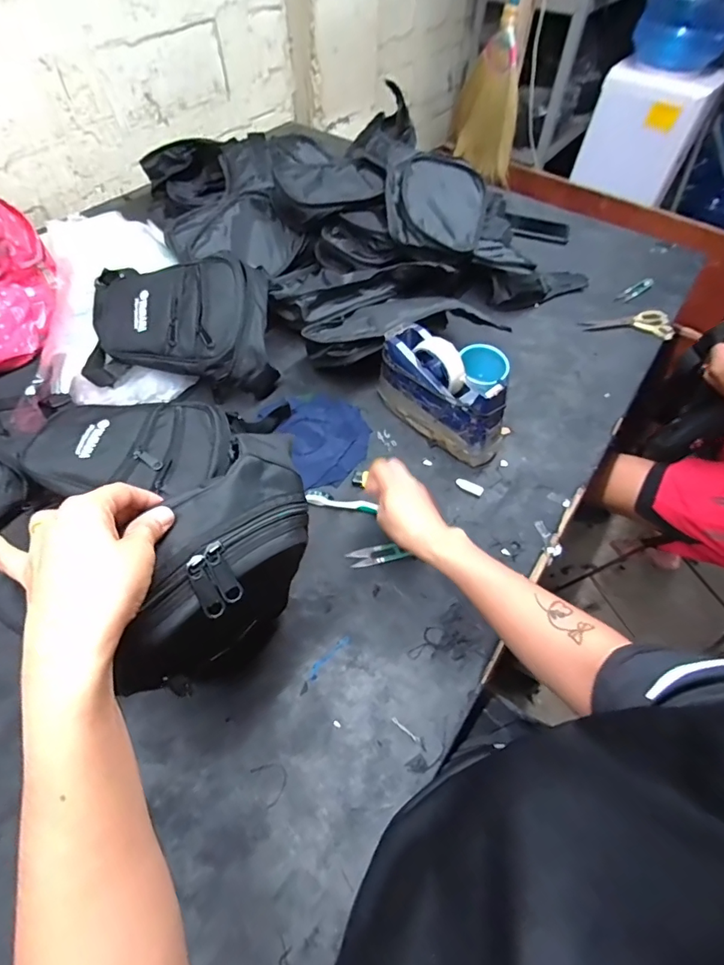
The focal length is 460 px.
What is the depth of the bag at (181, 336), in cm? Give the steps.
Edges: (81, 374), (280, 375)
Real span parallel to the image plane ≈ 30.9 cm
Span in pixels = sqrt((280 - 81)^2 + (375 - 374)^2) = 199 px
Distance = focal length * real span / span in pixels = 460 * 30.9 / 199 = 71.4 cm
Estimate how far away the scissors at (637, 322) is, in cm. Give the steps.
Edges: (582, 322), (674, 335)
Real span parallel to the image plane ≈ 17.2 cm
Span in pixels = sqrt((674 - 582)^2 + (335 - 322)^2) = 93 px
Distance = focal length * real span / span in pixels = 460 * 17.2 / 93 = 85.1 cm
